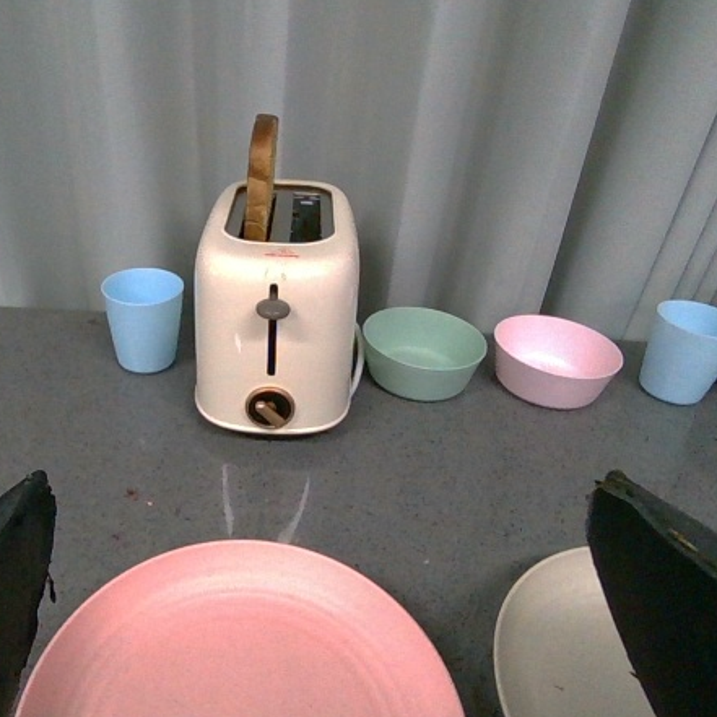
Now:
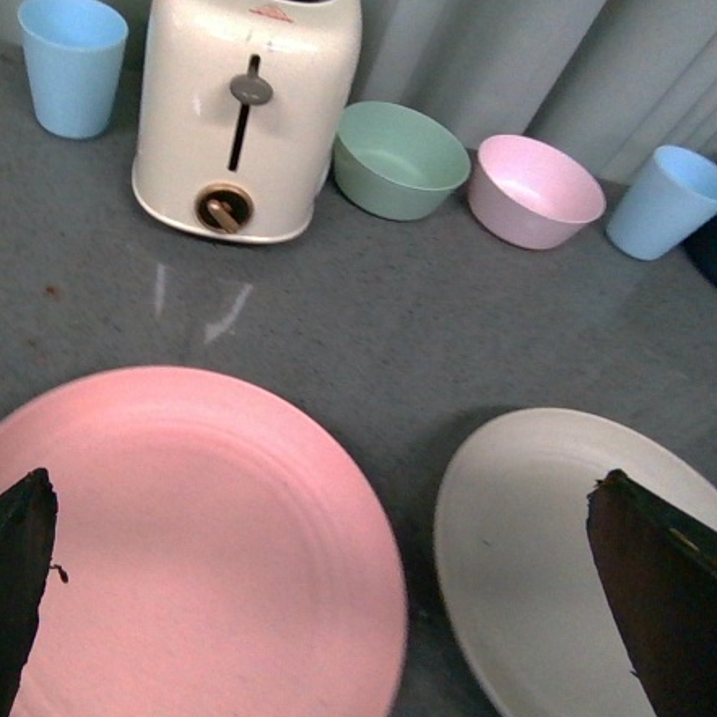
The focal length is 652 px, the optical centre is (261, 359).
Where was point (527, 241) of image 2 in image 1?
[559, 402]
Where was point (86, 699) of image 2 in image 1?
out of view
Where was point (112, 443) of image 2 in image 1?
[185, 615]
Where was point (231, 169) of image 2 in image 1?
[270, 374]
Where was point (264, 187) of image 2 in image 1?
[300, 385]
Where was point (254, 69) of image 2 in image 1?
[274, 294]
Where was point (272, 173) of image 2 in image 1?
[304, 372]
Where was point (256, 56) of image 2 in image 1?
[273, 284]
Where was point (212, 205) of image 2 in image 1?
[259, 406]
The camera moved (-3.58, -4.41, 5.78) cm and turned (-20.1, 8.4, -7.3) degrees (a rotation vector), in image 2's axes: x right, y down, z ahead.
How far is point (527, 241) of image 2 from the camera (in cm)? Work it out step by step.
In image 1: (559, 402)
Lens distortion: small
Without the rotation = (559, 402) rotated by (20.1, -8.4, 7.3) degrees = (463, 204)
Disparity in x = 463 - 527 = -64 px
Pixels from centre = 463 - 261 = 202 px
Depth = (focal length * move right - pixels from centre * move ahead) / disparity = (652 * (-3.58) - 202 * 5.78) / (-64) = (-2334.16 - 1167.56) / (-64) = -3501.72 / (-64) = 54.7 cm
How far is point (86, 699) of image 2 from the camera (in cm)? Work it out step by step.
In image 1: out of view, so can't triangulate
Depth by eye ≈ 27.8 cm
